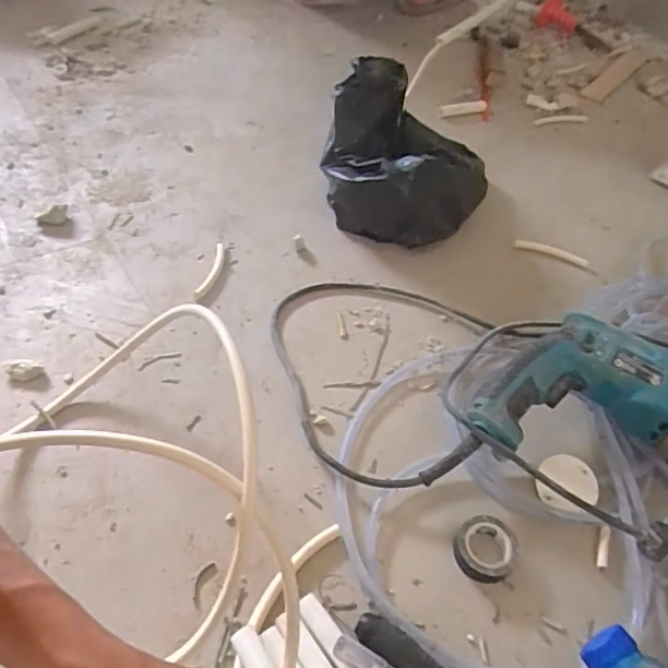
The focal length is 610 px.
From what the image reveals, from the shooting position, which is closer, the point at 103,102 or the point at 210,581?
the point at 210,581

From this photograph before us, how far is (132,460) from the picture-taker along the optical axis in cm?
59.6

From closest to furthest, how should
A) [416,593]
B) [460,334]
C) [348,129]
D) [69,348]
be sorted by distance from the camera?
[416,593] → [69,348] → [460,334] → [348,129]

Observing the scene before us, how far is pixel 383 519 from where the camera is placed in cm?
57.8

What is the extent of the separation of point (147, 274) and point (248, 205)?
7.67 inches

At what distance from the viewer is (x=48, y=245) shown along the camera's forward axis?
78.9 centimetres

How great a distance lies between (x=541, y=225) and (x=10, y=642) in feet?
2.777

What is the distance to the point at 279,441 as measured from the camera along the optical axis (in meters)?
0.627

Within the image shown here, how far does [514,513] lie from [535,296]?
370mm

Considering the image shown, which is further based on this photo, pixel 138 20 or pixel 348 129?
pixel 138 20

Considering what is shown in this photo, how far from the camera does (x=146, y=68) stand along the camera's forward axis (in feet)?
3.702

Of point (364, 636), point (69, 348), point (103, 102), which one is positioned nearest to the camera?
point (364, 636)

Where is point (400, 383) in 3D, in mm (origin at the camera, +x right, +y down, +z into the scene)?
(75, 56, 691)

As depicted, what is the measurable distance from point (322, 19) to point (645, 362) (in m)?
1.123

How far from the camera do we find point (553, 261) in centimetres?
87.0

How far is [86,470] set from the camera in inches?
23.03

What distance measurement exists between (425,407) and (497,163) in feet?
1.775

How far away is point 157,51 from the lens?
1171mm

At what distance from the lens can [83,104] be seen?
1.028 metres

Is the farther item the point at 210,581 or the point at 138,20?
the point at 138,20

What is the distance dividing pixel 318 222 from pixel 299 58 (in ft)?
1.681

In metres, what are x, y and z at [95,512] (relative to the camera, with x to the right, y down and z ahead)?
(-0.219, 0.164, 0.558)

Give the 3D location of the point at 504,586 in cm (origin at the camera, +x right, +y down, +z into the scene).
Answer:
(15.5, 22.9, 55.0)
